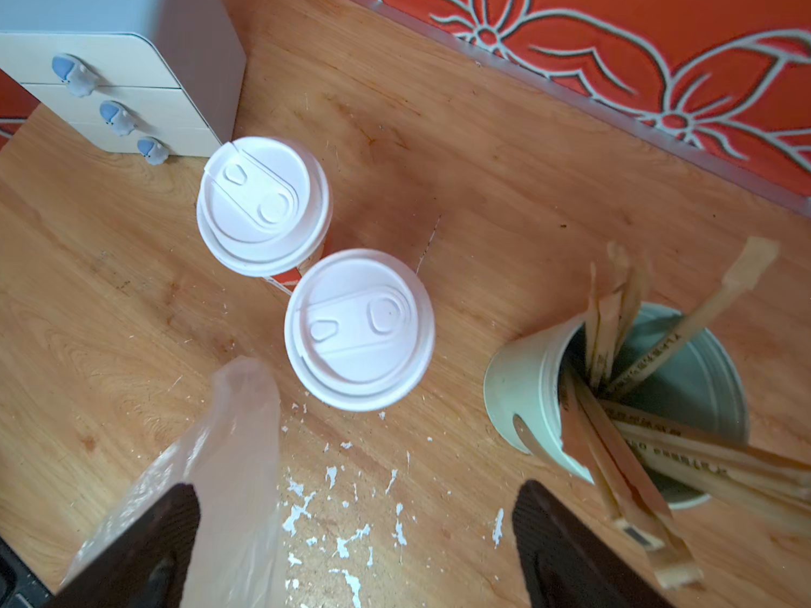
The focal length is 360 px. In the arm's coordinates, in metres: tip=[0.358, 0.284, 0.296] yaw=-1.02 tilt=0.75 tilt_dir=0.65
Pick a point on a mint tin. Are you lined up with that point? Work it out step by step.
Mint tin: pixel (522, 388)
Spot straight below the gripper: (384, 432)
Offset right in the image ≈ 0.101 m
Offset up in the image ≈ 0.036 m
Image right, in the arm's axes = (cos(yaw), sin(yaw)) = (cos(-1.02), sin(-1.02)) = (0.523, -0.852)
Image up, in the arm's axes = (-sin(yaw), cos(yaw)) = (0.852, 0.523)
Move = offset right · image right + offset up · image up = 0.101 · (0.523, -0.852) + 0.036 · (0.852, 0.523) = (0.083, -0.067) m
Goal = tip + move = (0.358, 0.284) + (0.083, -0.067) = (0.441, 0.217) m
Distance to move = √(0.083² + (-0.067)²) = 0.107 m
Lined up (within 0.02 m)? 0.107 ≥ 0.02, so no
